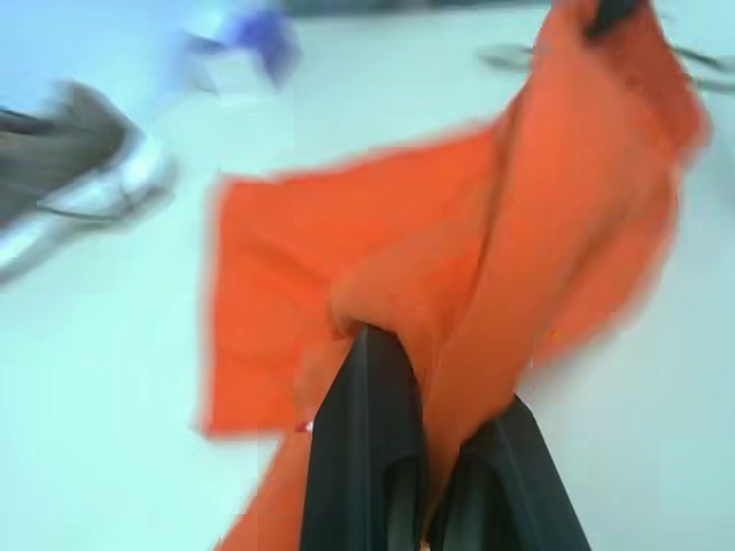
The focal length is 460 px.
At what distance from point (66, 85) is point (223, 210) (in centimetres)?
24.1

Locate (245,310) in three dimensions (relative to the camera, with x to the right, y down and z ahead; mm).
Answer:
(-84, 23, 310)

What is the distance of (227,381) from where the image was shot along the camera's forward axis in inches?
10.81

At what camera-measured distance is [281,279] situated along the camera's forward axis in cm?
32.5

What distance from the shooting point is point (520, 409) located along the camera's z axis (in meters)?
0.066

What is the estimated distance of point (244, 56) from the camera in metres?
0.588

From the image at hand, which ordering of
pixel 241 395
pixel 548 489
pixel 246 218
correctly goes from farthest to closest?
1. pixel 246 218
2. pixel 241 395
3. pixel 548 489

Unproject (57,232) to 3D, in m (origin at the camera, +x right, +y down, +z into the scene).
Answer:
(-0.295, -0.043, 0.427)

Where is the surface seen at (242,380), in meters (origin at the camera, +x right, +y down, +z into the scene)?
(-0.075, 0.062, 0.271)

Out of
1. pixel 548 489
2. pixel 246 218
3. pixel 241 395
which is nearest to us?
pixel 548 489

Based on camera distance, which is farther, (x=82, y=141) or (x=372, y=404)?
(x=82, y=141)

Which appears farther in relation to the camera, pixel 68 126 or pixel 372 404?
pixel 68 126

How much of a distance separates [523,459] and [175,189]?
1.553 ft

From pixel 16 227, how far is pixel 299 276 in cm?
29.5

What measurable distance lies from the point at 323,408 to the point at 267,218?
1.042 feet

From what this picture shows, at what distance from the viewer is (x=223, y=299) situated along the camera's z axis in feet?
1.067

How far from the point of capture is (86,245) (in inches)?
16.78

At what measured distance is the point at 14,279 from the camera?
411 millimetres

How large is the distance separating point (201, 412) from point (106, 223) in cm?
26.6

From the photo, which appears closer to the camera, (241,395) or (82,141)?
(241,395)

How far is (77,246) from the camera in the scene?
1.403 feet

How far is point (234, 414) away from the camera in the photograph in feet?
0.846
